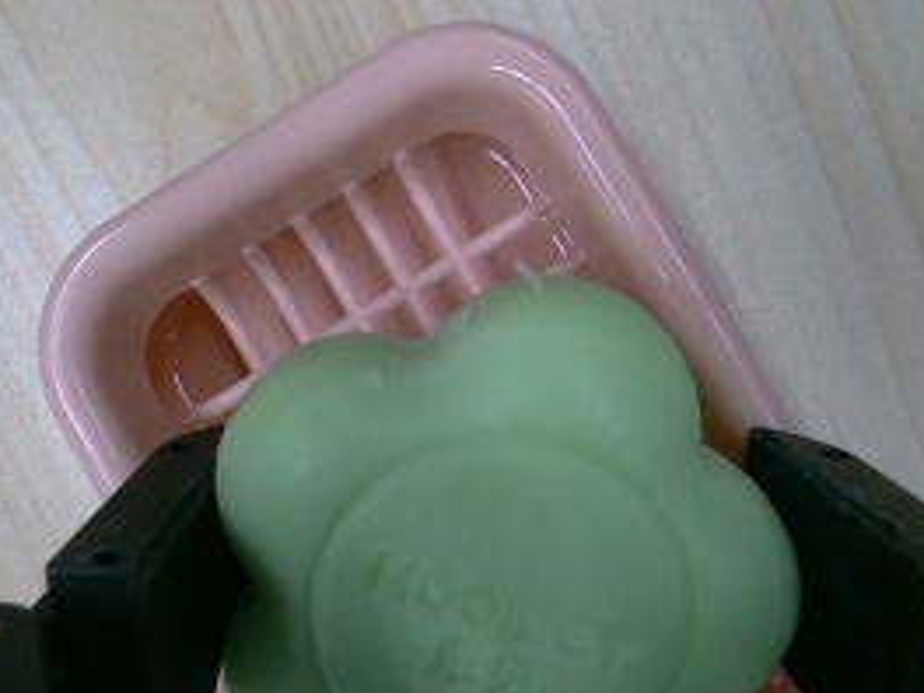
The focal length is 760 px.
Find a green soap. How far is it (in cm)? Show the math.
Location: (519, 600)
Edge pixels: (250, 570), (788, 542)
Apparent size = √((788 - 250)² + (570 - 542)²) = 539 px
Physical size ≈ 5.2 cm
Distance from the camera = focal length · physical size / apparent size = 760 · 5.2 / 539 = 7.3 cm
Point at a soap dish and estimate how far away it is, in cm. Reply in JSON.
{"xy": [449, 173], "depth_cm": 12.2}
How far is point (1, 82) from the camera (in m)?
0.14
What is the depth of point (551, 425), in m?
0.07
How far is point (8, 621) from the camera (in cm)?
6.6
